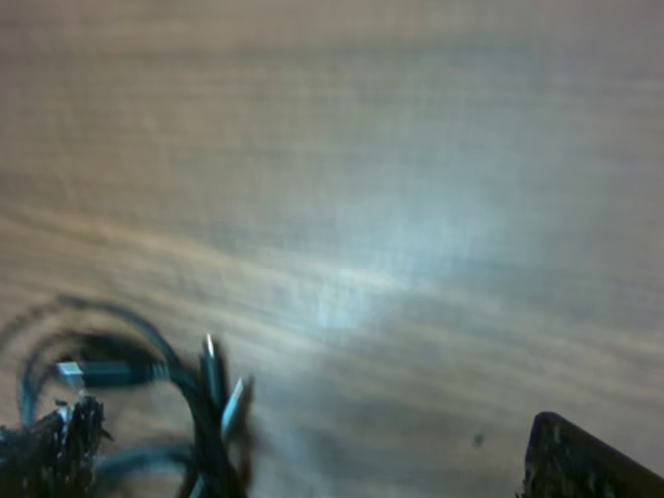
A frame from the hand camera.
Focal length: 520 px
Q: Let me know the depth of the surface at 31,447. Report lengths in cm. Tell me briefly.
A: Looks like 7.2 cm.
Q: How far into the scene is the surface at 126,342, counting from the camera (cm)? Tell me briefly.
A: About 24.2 cm from the camera.
Q: So which is further, the surface at 35,23 or the surface at 312,328? Answer in a sentence.
A: That's the surface at 35,23.
Q: How much distance separates the camera from the surface at 497,497 (cm)? Tell me briefly.
A: Depth: 21.5 cm.
Q: Depth to the surface at 519,489, please. Report lengths in cm. Answer in a sentence.
A: The depth is 21.4 cm.
